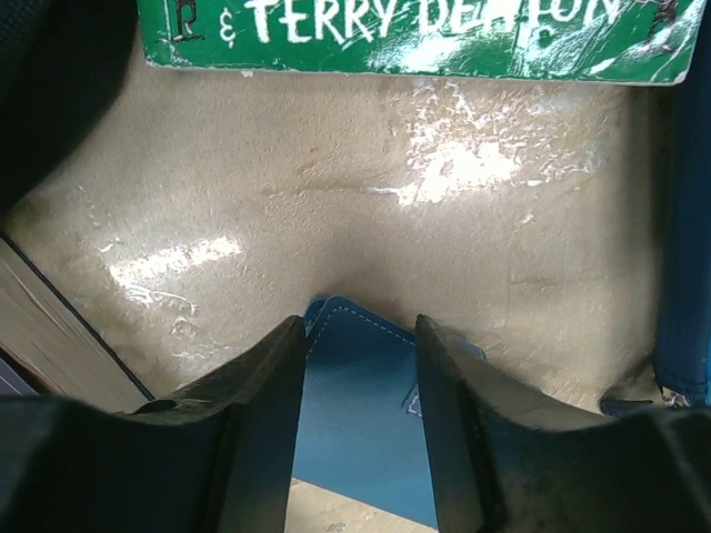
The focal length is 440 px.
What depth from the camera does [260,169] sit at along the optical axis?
13.9 centimetres

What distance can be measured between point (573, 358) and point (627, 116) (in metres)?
0.097

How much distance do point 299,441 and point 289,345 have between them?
6.4 cm

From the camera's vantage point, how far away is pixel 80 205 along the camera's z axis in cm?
13.8

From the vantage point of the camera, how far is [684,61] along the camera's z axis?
10.3 centimetres

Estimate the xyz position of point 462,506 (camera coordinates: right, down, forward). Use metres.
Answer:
(0.018, 0.042, 0.078)

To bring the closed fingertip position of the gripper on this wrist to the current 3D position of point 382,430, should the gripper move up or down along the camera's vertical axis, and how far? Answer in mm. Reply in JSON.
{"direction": "down", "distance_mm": 41}

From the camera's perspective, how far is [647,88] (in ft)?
0.465

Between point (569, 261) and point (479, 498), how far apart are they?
0.121 meters

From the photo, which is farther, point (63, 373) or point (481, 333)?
point (481, 333)

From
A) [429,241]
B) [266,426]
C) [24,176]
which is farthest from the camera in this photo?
[429,241]

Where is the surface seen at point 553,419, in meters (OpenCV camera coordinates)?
(0.029, 0.022, 0.067)

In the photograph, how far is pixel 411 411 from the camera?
161mm

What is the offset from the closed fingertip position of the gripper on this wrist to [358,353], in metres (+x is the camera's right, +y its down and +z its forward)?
(-0.001, 0.010, 0.002)

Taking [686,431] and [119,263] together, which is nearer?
[686,431]

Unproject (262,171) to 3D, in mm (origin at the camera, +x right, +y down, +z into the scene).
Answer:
(-33, -33, 140)

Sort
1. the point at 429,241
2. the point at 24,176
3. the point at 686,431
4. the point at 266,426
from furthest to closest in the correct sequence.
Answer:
the point at 429,241 → the point at 24,176 → the point at 266,426 → the point at 686,431

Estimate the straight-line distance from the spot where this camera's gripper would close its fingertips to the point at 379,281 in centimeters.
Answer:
2.0

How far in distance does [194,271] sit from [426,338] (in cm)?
8.3

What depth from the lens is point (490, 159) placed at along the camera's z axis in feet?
0.479

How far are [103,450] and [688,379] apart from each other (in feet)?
0.601

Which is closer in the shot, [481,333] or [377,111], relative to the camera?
[377,111]

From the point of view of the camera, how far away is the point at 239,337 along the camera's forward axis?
163mm

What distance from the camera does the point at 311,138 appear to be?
0.137 metres

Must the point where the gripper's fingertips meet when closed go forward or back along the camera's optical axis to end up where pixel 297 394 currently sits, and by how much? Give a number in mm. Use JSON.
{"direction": "back", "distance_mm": 27}

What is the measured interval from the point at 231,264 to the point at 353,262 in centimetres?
4.2

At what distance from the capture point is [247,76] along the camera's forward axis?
12.8cm
